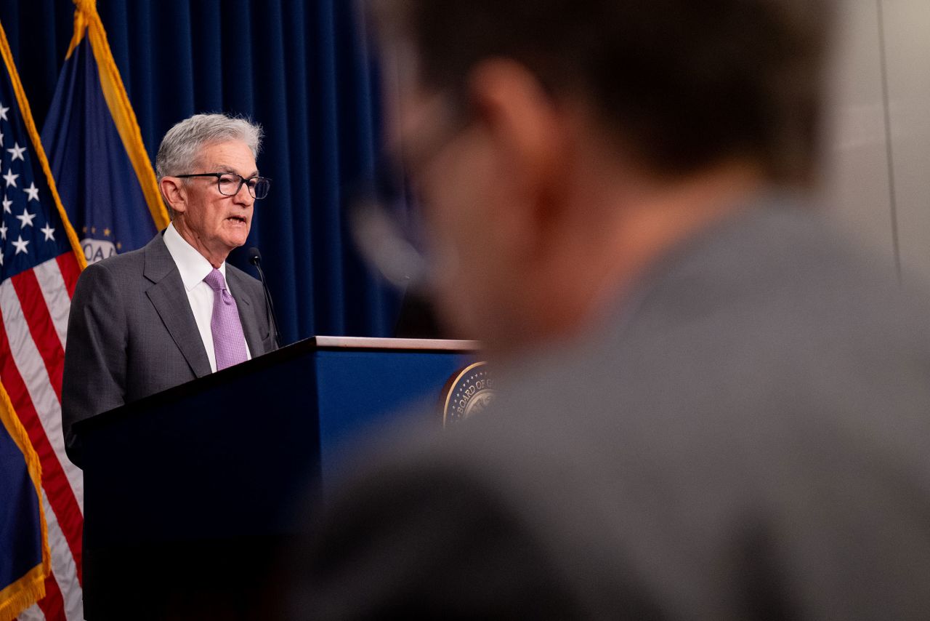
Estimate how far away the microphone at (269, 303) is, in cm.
748.4
